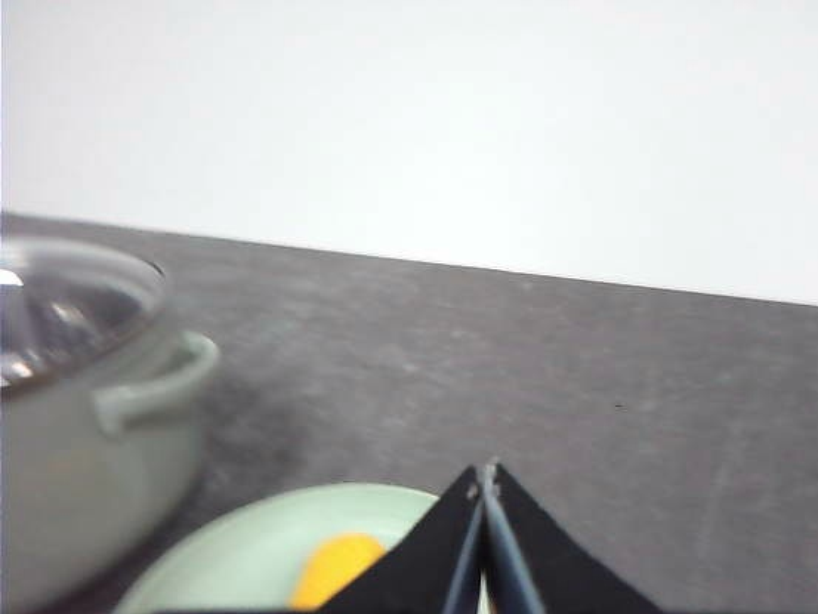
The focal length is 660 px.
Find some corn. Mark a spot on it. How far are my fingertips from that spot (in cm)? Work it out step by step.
Where the fingertips would meet: at (484, 481), depth: about 13.4 cm
Corn: at (337, 568), depth: about 33.0 cm
Ahead = object depth - fingertip depth = 33.0 - 13.4 = 19.6 cm
Right of the fingertips: about -7.3 cm
Down from the fingertips: about 8.1 cm
Distance = sqrt(ahead^2 + right^2 + down^2) = sqrt(19.6^2 + (-7.3)^2 + 8.1^2) = 22.4 cm
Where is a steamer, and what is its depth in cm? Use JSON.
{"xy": [74, 446], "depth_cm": 31.2}
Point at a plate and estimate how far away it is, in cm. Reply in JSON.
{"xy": [238, 555], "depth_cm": 37.5}
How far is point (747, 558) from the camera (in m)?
0.397
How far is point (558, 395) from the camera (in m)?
0.564
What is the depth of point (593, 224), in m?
0.778
